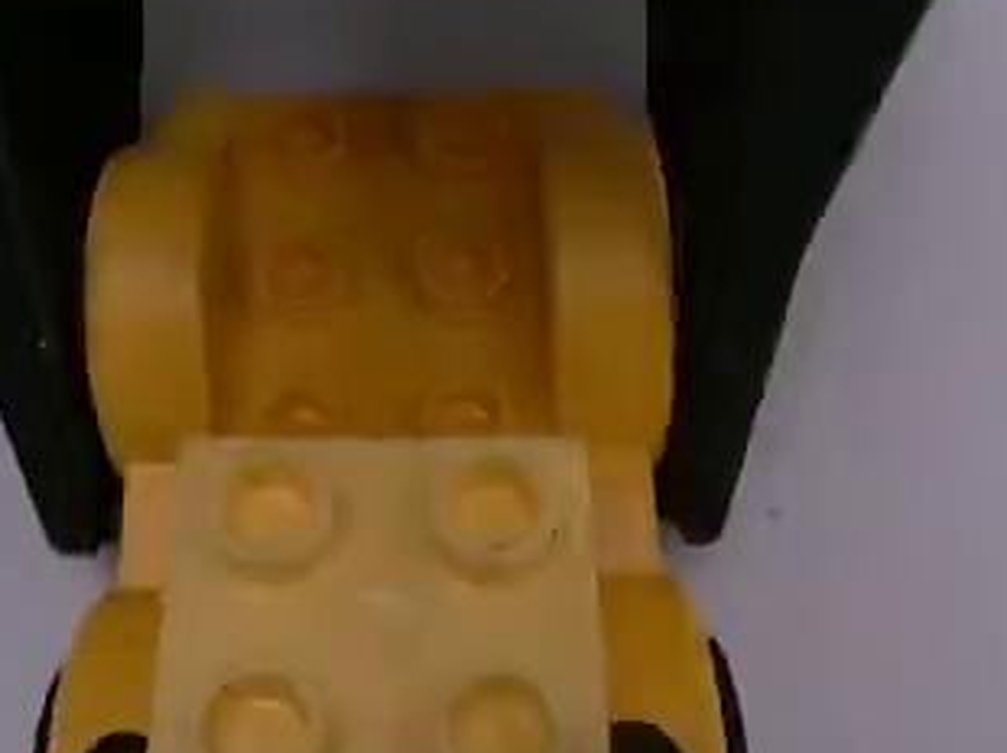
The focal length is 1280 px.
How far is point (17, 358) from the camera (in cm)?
12.2
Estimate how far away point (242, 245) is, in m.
0.12
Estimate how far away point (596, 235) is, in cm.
11.5
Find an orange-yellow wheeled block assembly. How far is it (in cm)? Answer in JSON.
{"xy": [378, 319], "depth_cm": 12.2}
